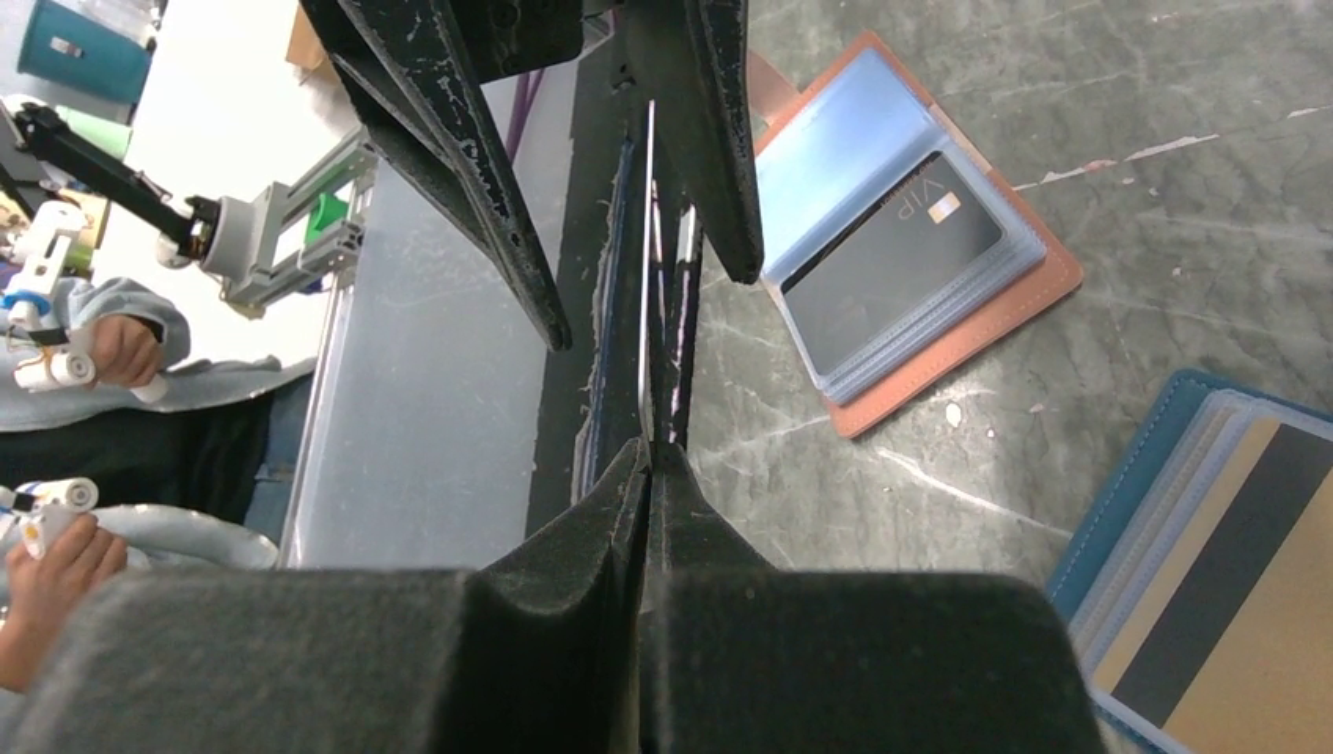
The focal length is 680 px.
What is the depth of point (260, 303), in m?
0.988
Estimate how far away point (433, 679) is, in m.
0.031
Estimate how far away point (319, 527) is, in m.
0.646
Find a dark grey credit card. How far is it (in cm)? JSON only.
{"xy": [928, 228], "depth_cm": 25.7}
